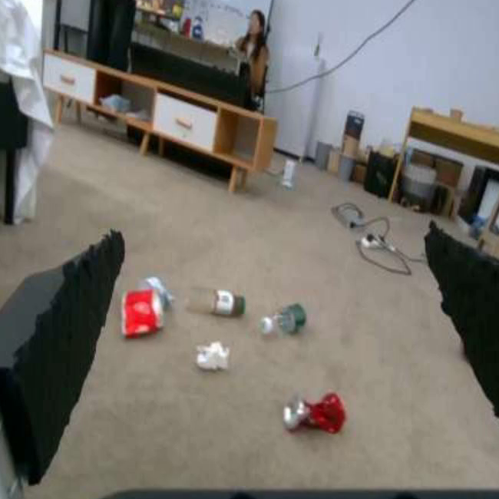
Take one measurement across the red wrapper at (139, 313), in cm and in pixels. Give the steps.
Real span ≈ 9.6 cm
Edges: (122, 314), (162, 312)
Span in pixels = √((162 - 122)² + (314 - 312)²) = 40 px
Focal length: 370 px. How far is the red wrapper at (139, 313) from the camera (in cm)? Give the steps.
Distance from the camera = focal length × real span / span in pixels = 370 × 9.6 / 40 = 88.8 cm
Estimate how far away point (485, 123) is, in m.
4.400
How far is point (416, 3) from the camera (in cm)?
437.3
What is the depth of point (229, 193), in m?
2.332
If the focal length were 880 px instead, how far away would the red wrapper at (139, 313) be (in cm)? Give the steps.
Distance from the camera = focal length × real span / span in pixels = 880 × 9.6 / 40 = 211.2 cm
